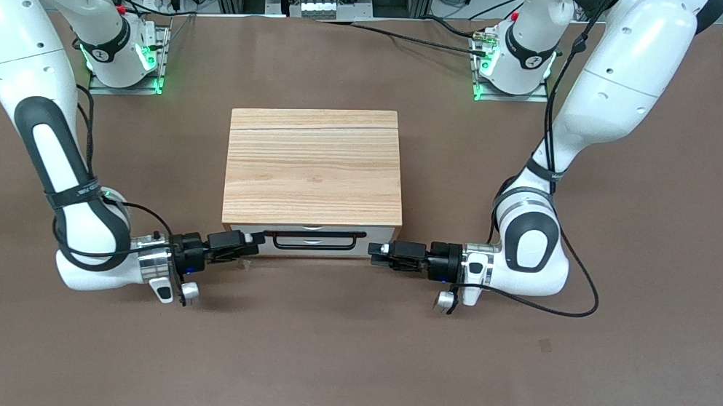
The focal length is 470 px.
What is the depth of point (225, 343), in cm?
105.0
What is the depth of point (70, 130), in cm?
66.9
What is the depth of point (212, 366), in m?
1.034
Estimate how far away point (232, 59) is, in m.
1.302
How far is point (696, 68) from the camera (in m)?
1.286
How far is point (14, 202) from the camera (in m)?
1.162
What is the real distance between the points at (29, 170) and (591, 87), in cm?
122.4
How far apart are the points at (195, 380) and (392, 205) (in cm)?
56.0
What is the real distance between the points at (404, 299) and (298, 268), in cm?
25.3
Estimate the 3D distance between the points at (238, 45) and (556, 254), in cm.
98.8
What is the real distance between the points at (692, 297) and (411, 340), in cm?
65.3
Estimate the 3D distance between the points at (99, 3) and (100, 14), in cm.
2.3
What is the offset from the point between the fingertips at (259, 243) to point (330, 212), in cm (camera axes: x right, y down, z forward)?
13.9, -6.0, -1.1
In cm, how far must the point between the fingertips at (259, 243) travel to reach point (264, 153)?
18.4
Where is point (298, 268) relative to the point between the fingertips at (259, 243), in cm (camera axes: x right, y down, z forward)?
7.1, 5.5, 17.9
